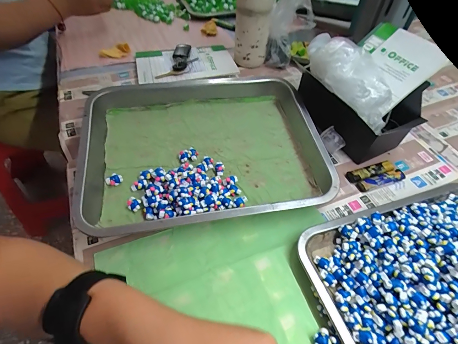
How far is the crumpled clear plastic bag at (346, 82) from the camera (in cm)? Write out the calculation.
Edges: (312, 39), (388, 109)
Physical size ≈ 16.1 cm
Size in pixels = √((388 - 312)² + (109 - 39)²) = 103 px
Focal length ≈ 270 px
Distance from the camera = focal length × physical size / size in pixels = 270 × 16.1 / 103 = 42.2 cm
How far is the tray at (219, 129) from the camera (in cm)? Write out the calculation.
Edges: (71, 207), (336, 168)
Physical size ≈ 42.2 cm
Size in pixels = √((336 - 71)² + (207 - 168)²) = 268 px
Distance from the camera = focal length × physical size / size in pixels = 270 × 42.2 / 268 = 42.5 cm
